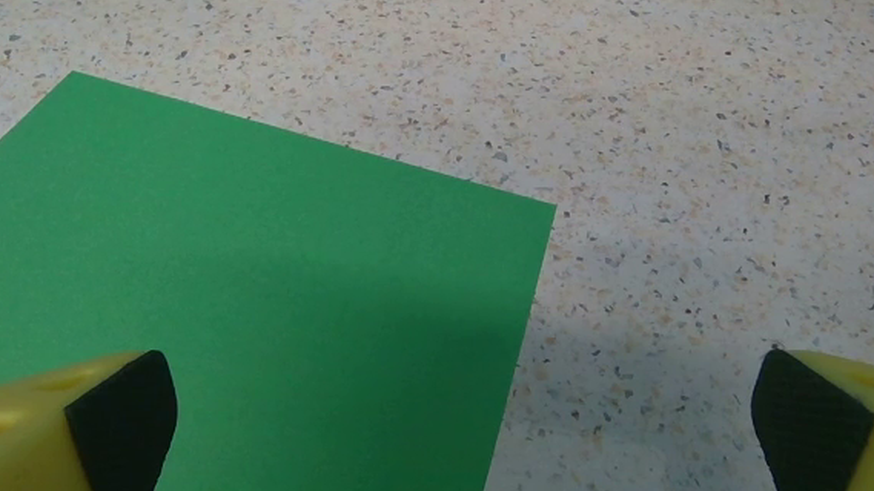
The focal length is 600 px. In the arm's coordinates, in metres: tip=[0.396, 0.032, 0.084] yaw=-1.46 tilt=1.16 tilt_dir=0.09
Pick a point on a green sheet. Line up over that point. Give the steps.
Green sheet: at (334, 295)
Spot straight below the gripper: (446, 489)
Offset right in the picture ≈ -0.034 m
Offset up in the picture ≈ 0.052 m
Picture right, in the arm's axes = (cos(yaw), sin(yaw)) = (cos(-1.46), sin(-1.46)) = (0.111, -0.994)
Picture up, in the arm's axes = (-sin(yaw), cos(yaw)) = (0.994, 0.111)
Move = offset right × picture right + offset up × picture up = -0.034 × (0.111, -0.994) + 0.052 × (0.994, 0.111) = (0.048, 0.040) m
New position = tip + move = (0.396, 0.032) + (0.048, 0.040) = (0.444, 0.072) m
Distance to move = √(0.048² + 0.040²) = 0.062 m
Lined up before moving (within 0.02 m)? 0.062 ≥ 0.02, so no
